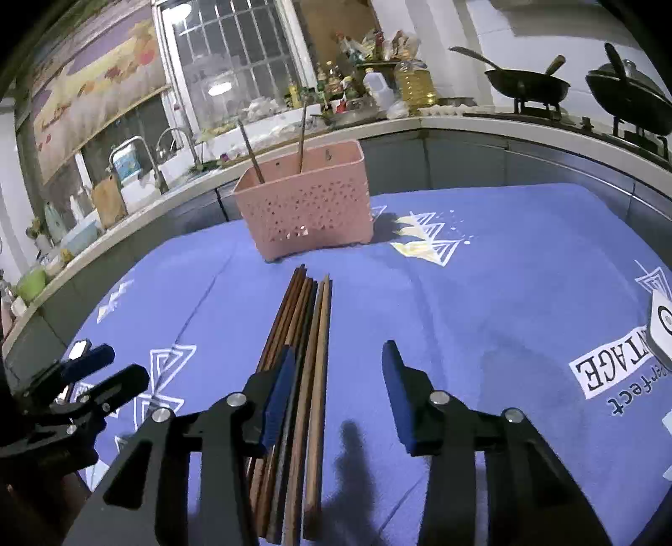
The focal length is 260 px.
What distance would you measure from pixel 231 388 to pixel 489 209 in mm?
404

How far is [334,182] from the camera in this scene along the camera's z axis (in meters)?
0.275

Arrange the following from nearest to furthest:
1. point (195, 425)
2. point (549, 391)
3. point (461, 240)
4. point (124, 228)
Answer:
point (195, 425), point (549, 391), point (461, 240), point (124, 228)

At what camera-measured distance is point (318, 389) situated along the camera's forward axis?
17.7 cm

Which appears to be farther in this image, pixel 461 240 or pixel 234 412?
pixel 461 240

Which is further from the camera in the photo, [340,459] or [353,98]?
[353,98]

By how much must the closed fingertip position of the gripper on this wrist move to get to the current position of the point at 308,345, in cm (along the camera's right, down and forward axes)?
(-2.6, 1.3, 8.2)

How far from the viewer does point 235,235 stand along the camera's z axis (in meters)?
0.459

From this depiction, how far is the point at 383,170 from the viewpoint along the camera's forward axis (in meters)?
0.845

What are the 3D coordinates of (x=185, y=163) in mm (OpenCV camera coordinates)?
(-759, -616, 1014)

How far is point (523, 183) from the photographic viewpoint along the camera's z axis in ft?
1.649

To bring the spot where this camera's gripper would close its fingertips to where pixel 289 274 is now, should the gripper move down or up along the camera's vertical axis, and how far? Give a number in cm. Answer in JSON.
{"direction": "up", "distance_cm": 5.2}

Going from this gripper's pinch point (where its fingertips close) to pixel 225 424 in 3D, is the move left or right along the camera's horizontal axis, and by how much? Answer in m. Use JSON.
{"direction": "left", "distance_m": 0.035}

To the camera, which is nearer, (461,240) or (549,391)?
(549,391)

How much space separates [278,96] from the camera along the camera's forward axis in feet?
3.417

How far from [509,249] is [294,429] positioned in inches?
11.01

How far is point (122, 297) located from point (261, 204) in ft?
1.279

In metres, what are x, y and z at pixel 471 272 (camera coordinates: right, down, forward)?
(0.133, -0.014, 0.233)

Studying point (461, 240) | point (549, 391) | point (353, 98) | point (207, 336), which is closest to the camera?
point (549, 391)

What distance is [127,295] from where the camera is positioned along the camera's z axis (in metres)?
0.394

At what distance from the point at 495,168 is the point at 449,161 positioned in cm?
21.0

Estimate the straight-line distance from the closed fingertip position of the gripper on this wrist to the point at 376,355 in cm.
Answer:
7.0

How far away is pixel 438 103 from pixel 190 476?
1.401m

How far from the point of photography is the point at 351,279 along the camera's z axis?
268mm

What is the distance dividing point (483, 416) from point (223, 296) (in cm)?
30.3

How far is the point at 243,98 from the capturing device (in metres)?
1.109

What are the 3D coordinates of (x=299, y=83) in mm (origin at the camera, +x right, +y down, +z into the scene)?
(-207, -1096, 1064)
